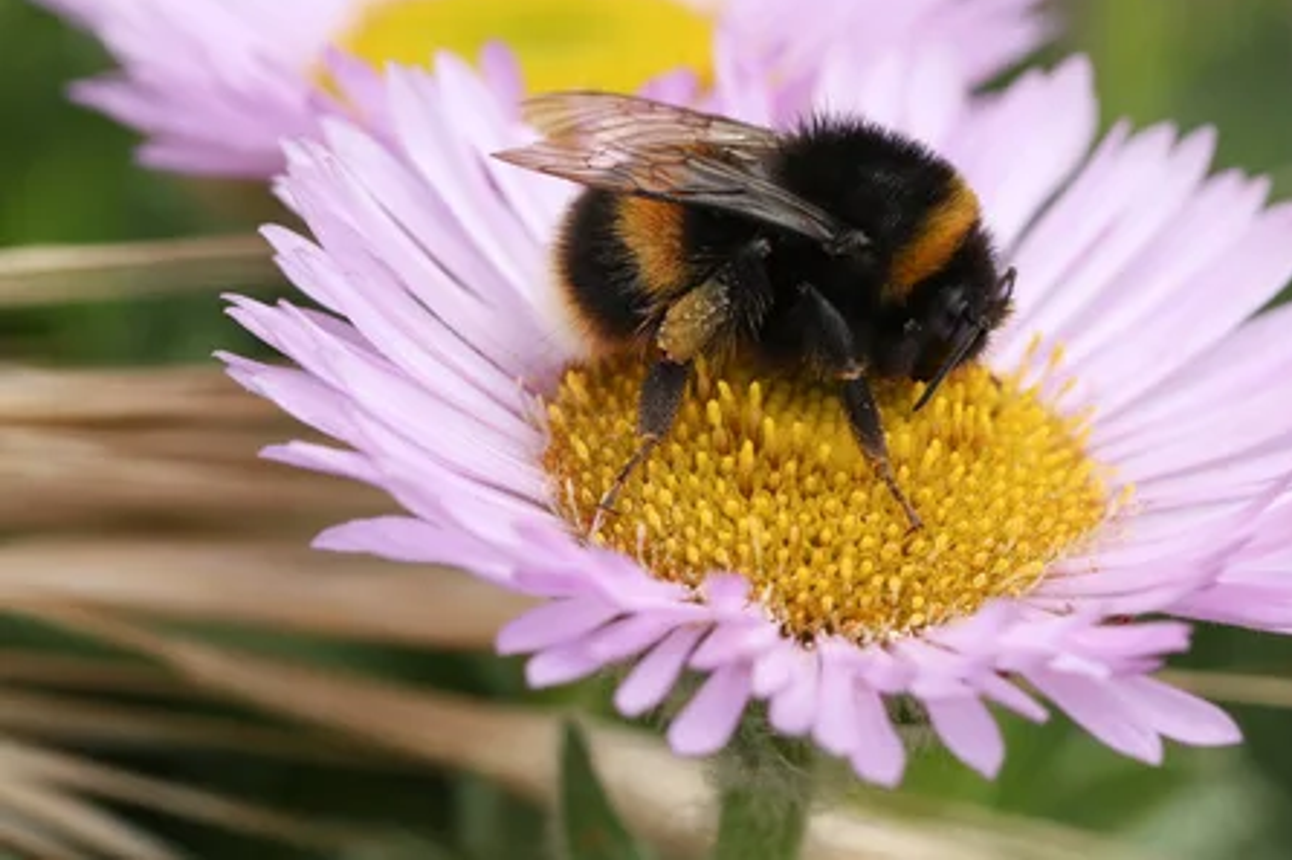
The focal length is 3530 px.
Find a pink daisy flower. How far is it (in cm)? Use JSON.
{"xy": [769, 476], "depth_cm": 11.5}
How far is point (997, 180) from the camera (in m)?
0.13
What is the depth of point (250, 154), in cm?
13.1
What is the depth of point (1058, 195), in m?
0.13
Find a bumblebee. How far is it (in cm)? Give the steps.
Pixel: (763, 256)
Edges: (496, 157), (1000, 319)
Apparent span = sqrt((1000 - 496)^2 + (319 - 157)^2) = 529 px
Actual span ≈ 1.7 cm
Depth = focal length * actual span / apparent span = 3530 * 1.7 / 529 = 11.3 cm
